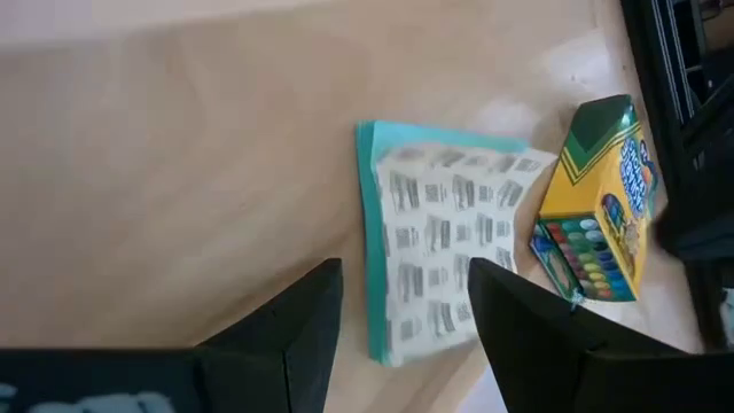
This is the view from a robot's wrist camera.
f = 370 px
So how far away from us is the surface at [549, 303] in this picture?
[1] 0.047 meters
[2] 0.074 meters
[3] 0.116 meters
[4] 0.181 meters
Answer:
2
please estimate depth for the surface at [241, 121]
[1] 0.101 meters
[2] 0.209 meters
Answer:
1
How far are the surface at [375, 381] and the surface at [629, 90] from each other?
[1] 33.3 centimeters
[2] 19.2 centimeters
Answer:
1
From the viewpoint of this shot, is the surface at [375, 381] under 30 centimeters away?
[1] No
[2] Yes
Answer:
2
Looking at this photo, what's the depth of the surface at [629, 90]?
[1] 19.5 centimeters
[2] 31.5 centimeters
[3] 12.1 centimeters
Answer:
2
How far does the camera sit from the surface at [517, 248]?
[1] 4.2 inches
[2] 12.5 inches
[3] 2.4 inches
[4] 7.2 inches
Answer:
4
